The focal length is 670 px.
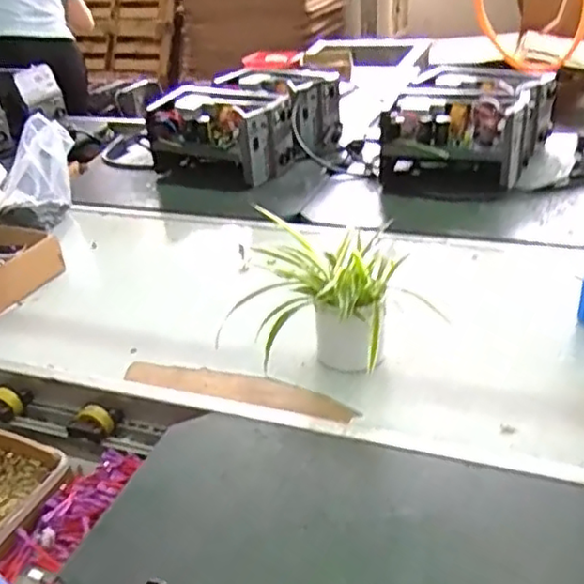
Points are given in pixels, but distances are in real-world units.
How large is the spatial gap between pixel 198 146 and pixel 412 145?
48.3 centimetres

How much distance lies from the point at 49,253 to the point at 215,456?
0.567 meters

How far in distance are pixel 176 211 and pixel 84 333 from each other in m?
0.509

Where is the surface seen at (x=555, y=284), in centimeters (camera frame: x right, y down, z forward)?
(40.1, -1.1, 101.6)

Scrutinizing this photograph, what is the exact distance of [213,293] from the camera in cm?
150.5

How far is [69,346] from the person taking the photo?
0.991 meters

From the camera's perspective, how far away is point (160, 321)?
150.0cm

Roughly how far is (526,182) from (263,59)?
1.275 m

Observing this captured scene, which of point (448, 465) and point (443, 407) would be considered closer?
point (448, 465)

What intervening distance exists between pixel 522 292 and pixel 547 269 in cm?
9.6

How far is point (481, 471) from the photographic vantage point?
0.697m

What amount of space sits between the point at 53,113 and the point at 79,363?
122.5cm

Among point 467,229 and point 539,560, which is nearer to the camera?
point 539,560

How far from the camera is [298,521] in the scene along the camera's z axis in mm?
659

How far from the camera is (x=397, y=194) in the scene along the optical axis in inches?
54.13

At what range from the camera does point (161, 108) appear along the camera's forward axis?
4.890 feet

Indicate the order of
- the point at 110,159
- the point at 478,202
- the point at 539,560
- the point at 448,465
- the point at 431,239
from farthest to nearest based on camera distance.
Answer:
the point at 110,159, the point at 478,202, the point at 431,239, the point at 448,465, the point at 539,560

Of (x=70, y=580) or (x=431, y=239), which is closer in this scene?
(x=70, y=580)

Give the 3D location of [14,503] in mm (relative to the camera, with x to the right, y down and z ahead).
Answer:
(-326, 249, 784)

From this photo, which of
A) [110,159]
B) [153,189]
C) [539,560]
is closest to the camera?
[539,560]

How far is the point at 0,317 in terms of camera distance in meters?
1.062

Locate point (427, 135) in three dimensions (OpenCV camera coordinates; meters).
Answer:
(0.275, -0.317, 1.351)

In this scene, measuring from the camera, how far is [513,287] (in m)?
0.998
